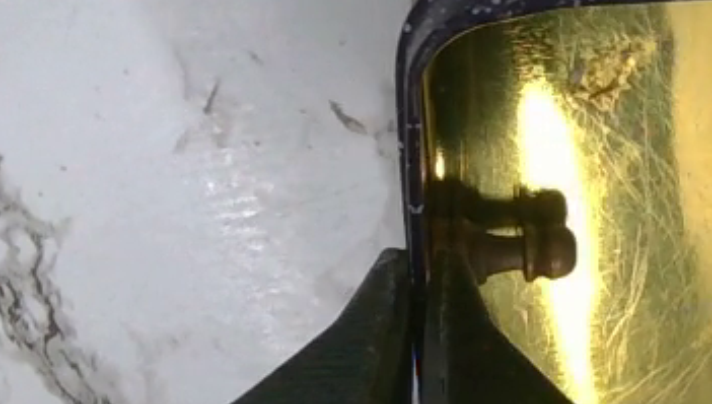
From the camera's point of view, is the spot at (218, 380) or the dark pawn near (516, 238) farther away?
The spot at (218, 380)
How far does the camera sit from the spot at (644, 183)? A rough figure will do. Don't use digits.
Seventeen centimetres
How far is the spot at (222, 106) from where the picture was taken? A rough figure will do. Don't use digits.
Eighteen centimetres
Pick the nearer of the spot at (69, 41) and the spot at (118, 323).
The spot at (69, 41)
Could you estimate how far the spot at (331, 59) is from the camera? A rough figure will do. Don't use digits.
Eighteen centimetres
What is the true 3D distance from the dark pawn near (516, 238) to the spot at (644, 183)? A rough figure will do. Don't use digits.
Three centimetres
